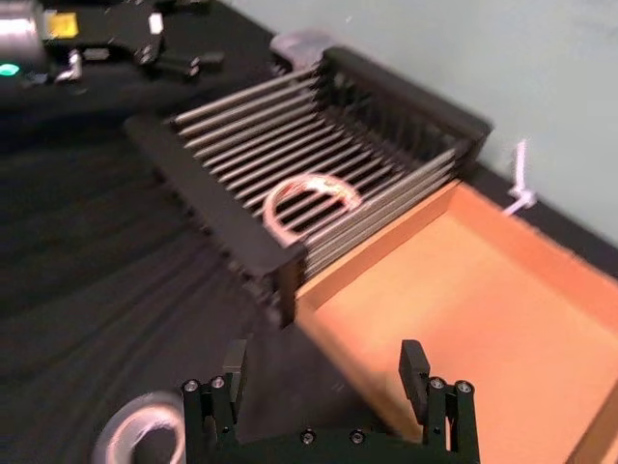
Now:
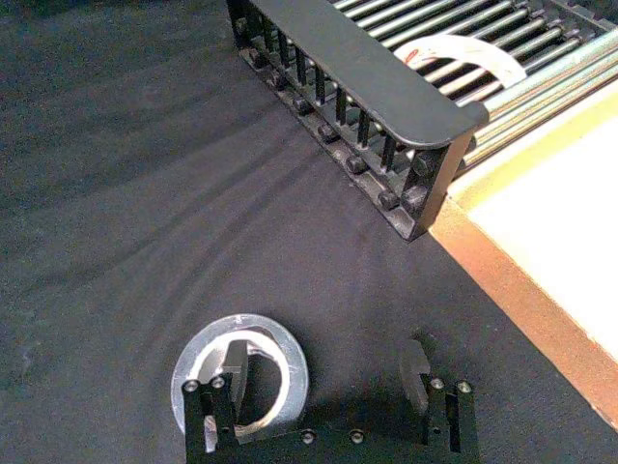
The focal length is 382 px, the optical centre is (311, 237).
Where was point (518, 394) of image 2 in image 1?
hidden
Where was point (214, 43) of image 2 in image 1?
[140, 178]
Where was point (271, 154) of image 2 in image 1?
[182, 267]
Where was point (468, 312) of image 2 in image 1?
[321, 377]
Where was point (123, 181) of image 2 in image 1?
[60, 295]
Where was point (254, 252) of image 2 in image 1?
[166, 346]
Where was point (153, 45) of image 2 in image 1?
[89, 181]
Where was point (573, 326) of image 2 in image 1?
[375, 379]
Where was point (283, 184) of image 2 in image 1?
[190, 290]
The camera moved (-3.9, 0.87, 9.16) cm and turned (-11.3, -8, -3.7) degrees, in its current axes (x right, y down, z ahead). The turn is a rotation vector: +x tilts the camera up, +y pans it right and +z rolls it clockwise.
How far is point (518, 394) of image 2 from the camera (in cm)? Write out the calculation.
Same point in image 1: hidden, so can't triangulate
Depth by eye ≈ 17.4 cm
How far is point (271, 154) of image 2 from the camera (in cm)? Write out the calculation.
Same point in image 1: (182, 267)
Lens distortion: small
Corrected for the turn = (182, 267) rotated by (11.3, 8, 3.7) degrees = (239, 185)
Disparity in x = 239 - 271 = -32 px
Pixels from centre = 239 - 311 = -72 px
Depth = (focal length × move right - pixels from centre × move ahead) / disparity = (382 × (-3.9) - (-72) × 9.16) / (-32) = (-1489.8 - (-659.52)) / (-32) = -830.28 / (-32) = 25.9 cm
